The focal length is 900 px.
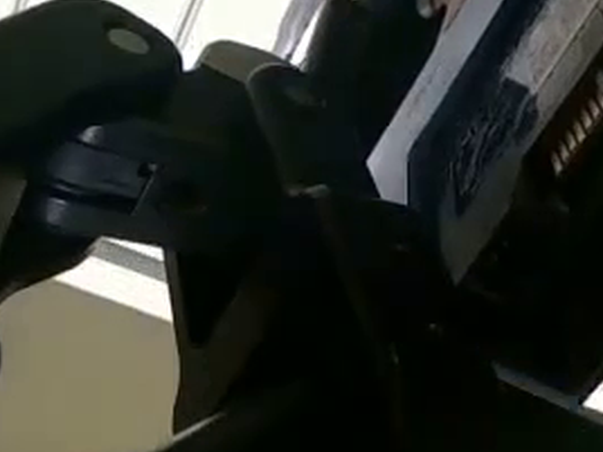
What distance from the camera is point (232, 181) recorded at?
106mm

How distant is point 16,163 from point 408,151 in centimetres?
5.2

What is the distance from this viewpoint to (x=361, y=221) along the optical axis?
96mm

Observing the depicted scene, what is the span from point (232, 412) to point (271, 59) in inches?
2.28

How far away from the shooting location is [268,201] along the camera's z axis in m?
0.103

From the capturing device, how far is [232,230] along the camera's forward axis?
4.26 inches

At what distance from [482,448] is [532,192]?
25 millimetres

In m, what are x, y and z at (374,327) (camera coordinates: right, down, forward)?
(0.007, 0.009, 0.082)

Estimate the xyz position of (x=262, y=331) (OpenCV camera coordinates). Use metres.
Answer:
(-0.004, 0.011, 0.095)

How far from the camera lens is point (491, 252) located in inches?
3.47

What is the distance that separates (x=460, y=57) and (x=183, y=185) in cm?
3.9

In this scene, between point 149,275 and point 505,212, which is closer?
point 505,212

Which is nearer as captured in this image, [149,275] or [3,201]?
[3,201]

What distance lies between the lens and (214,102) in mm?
111

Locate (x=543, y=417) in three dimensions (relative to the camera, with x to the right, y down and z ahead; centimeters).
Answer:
(2.4, 1.9, 8.7)

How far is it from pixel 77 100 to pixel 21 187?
0.010 meters

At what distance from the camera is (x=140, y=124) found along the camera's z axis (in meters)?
0.100

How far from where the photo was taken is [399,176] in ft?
0.403

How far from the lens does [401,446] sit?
7.2cm

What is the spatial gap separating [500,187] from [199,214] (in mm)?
36
